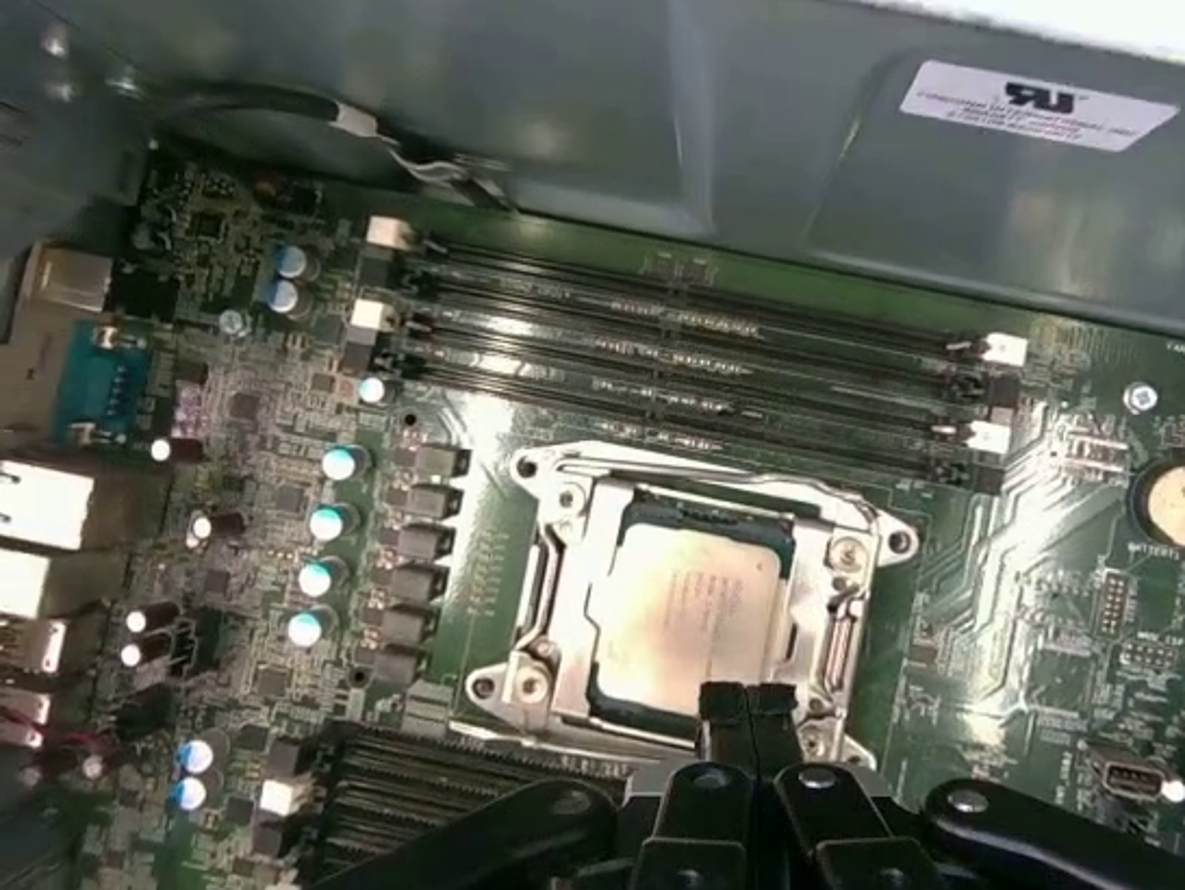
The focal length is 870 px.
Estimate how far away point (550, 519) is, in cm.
21.1
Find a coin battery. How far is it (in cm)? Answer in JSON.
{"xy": [1183, 498], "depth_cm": 20.6}
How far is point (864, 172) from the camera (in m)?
0.143
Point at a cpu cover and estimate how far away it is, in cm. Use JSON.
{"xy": [845, 595], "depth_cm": 20.7}
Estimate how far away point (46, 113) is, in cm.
15.7
